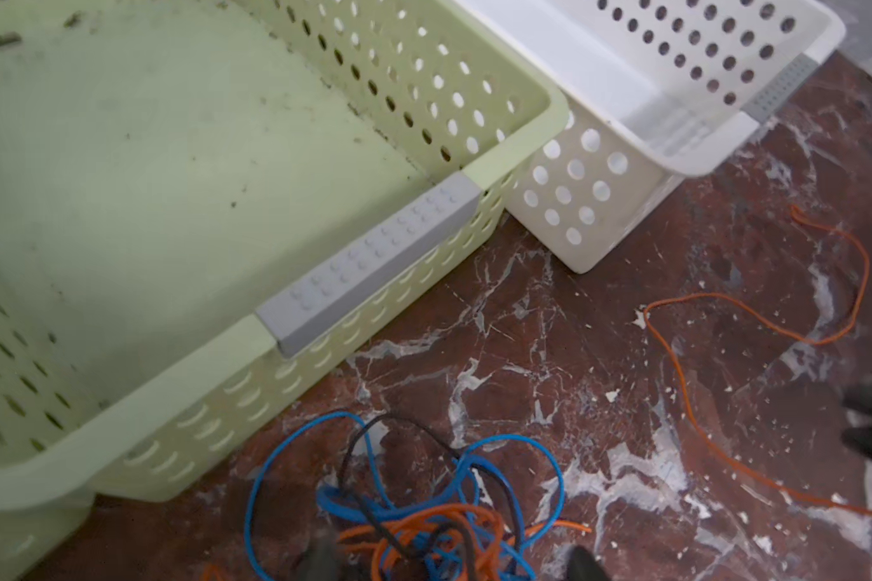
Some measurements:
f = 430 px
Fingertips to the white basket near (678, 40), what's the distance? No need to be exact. 366mm
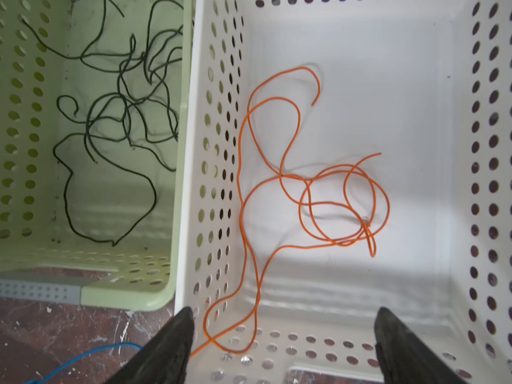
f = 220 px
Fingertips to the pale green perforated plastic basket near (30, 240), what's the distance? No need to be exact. 280mm
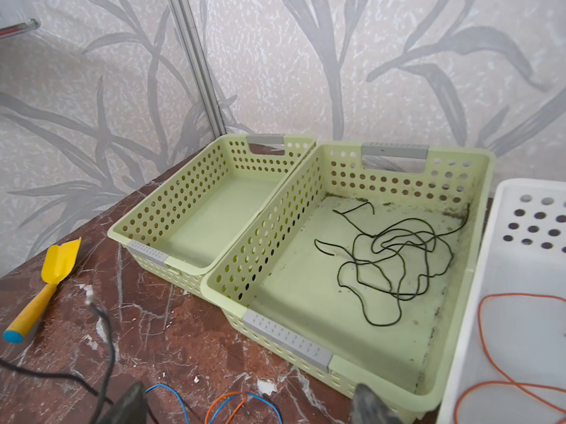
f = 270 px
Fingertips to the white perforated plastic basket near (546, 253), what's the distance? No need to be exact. 356mm
